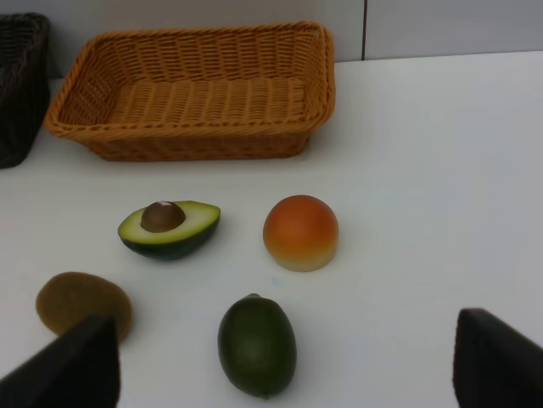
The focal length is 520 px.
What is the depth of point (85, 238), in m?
0.501
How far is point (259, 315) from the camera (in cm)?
36.6
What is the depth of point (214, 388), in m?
0.391
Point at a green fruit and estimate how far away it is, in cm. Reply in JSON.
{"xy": [258, 344], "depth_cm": 35.1}
